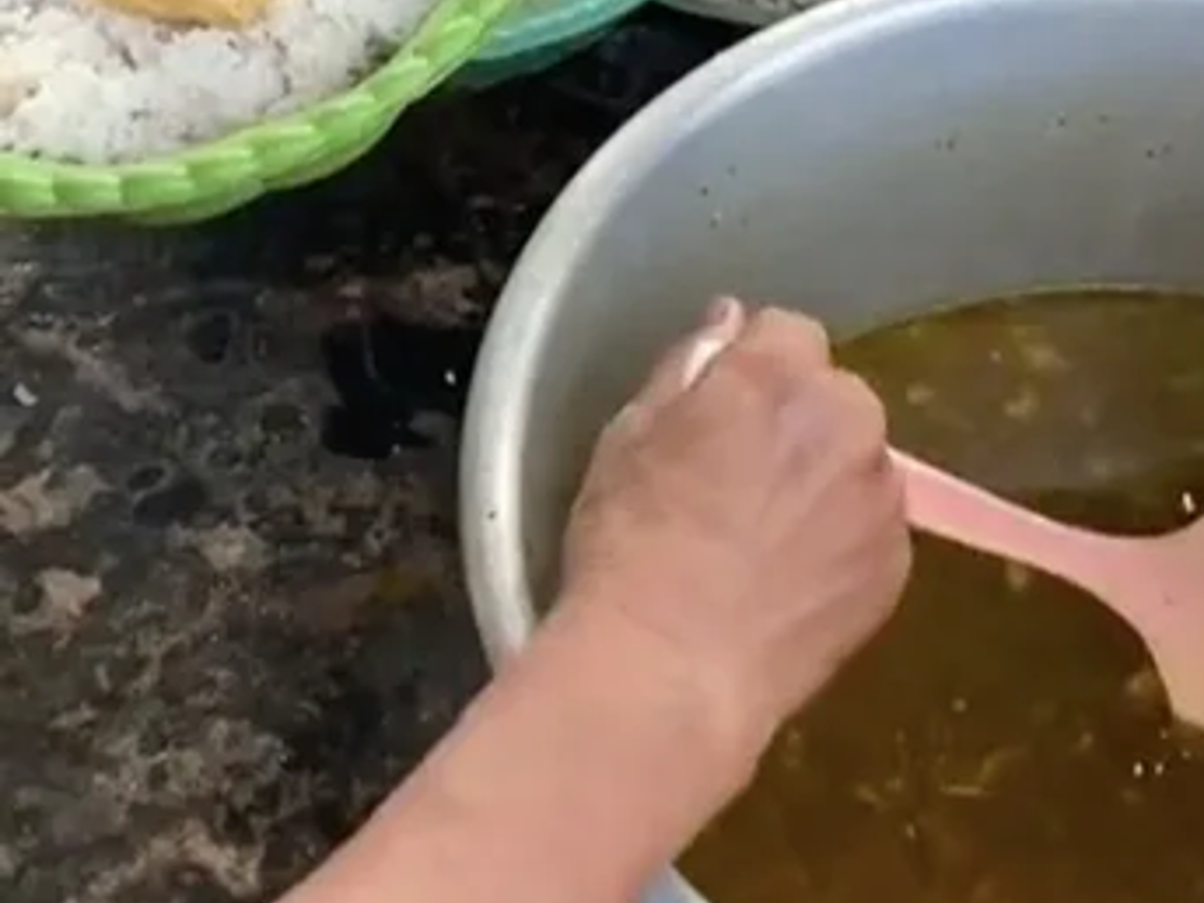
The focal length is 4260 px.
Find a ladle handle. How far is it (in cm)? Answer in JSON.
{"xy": [953, 502], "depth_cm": 130.6}
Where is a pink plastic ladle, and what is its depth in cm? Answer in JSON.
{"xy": [1181, 589], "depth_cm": 130.3}
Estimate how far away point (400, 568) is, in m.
1.330
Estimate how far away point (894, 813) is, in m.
1.248
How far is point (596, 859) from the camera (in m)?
1.020
